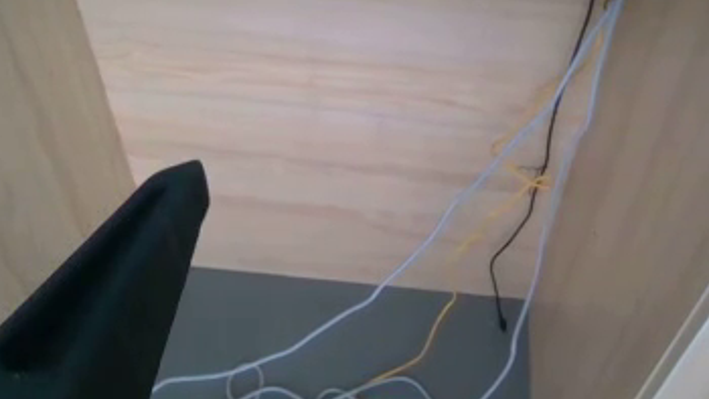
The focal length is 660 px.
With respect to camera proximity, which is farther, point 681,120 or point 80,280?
point 681,120

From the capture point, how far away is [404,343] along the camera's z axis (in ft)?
4.086

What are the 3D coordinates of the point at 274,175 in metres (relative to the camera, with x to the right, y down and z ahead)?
(-0.135, -0.042, 1.172)

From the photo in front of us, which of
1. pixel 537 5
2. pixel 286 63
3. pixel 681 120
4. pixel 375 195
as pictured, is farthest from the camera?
pixel 375 195

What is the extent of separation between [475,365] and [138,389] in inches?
45.83

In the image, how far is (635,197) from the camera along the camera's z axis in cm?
70.0

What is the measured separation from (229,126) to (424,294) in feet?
1.646

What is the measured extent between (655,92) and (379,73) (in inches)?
16.69

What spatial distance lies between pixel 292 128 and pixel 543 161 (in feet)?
1.326

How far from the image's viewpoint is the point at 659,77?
0.652 m

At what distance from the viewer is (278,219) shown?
125.8cm

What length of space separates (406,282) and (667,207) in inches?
29.67

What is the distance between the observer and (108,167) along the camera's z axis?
1116mm

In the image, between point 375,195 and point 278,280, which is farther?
point 278,280

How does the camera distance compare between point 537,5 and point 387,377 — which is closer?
point 537,5

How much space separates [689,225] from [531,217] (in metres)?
0.558

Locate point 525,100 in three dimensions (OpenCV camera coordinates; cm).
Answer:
(25.4, -14.7, 96.4)

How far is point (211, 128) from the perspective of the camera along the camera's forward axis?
1113 millimetres

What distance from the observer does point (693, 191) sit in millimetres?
553

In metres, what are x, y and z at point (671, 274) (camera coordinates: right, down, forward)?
(0.291, 0.069, 0.582)

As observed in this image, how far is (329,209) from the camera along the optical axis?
1.211m

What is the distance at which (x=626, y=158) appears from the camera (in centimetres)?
73.4

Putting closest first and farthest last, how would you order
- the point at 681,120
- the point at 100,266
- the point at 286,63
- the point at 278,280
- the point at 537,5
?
the point at 100,266, the point at 681,120, the point at 537,5, the point at 286,63, the point at 278,280
